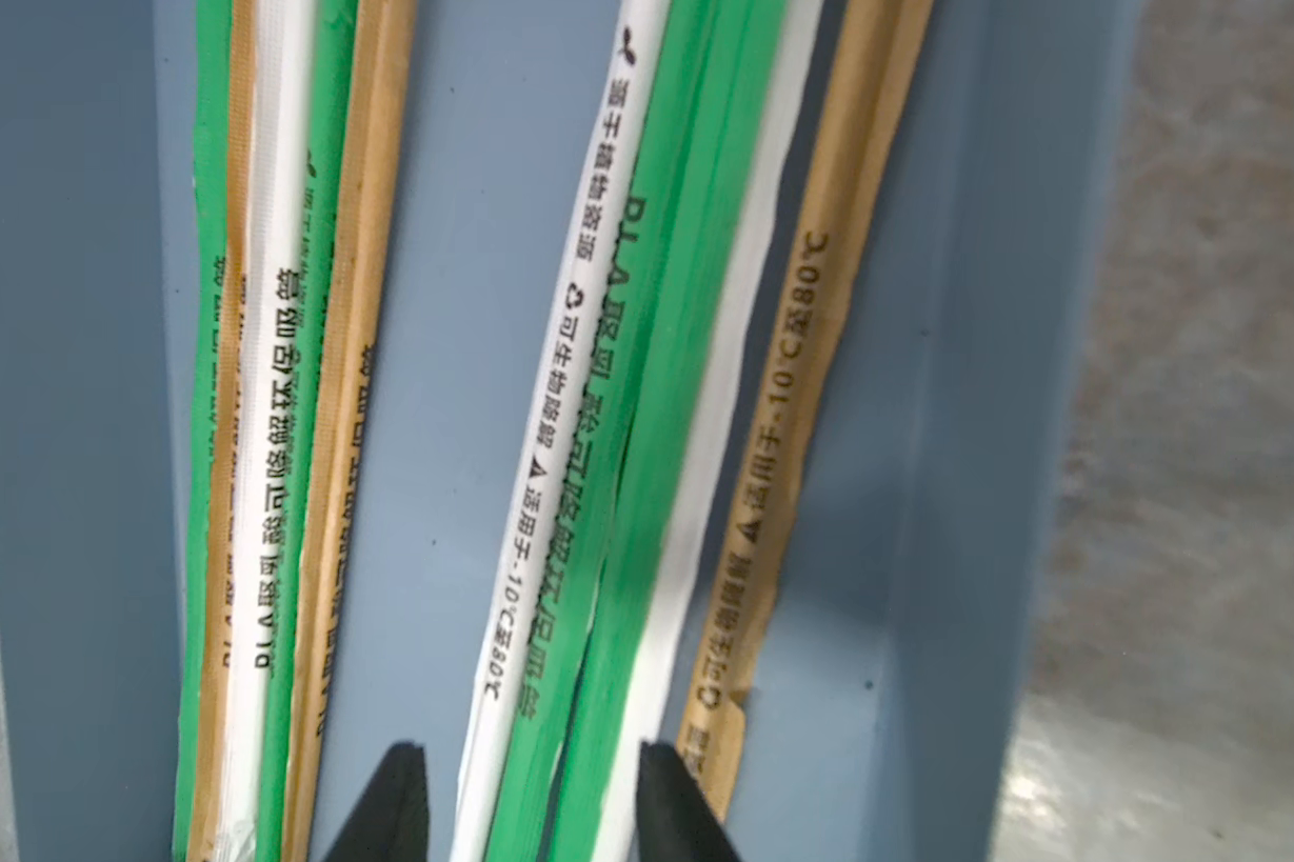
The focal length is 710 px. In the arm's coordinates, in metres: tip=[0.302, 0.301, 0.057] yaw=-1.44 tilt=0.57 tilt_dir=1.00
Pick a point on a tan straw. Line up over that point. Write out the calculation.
Tan straw: at (815, 359)
Going straight down, the gripper lands at: (635, 669)
Gap right in the picture ≈ 0.028 m
Gap up in the picture ≈ 0.052 m
Picture right, in the arm's axes = (cos(yaw), sin(yaw)) = (cos(-1.44), sin(-1.44)) = (0.130, -0.991)
Picture up, in the arm's axes = (-sin(yaw), cos(yaw)) = (0.991, 0.130)
Move = gap right × picture right + gap up × picture up = 0.028 × (0.130, -0.991) + 0.052 × (0.991, 0.130) = (0.055, -0.021) m
Target = tip + move = (0.302, 0.301) + (0.055, -0.021) = (0.357, 0.280) m
Length of the move = √(0.055² + (-0.021)²) = 0.059 m
Lined up to begin with (within 0.02 m)? 0.059 ≥ 0.02, so no
